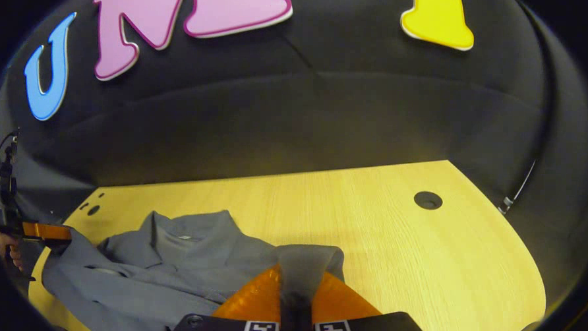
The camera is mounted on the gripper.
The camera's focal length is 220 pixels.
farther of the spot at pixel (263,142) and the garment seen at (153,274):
the spot at pixel (263,142)
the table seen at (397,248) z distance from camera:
10 inches
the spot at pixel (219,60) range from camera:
10 inches
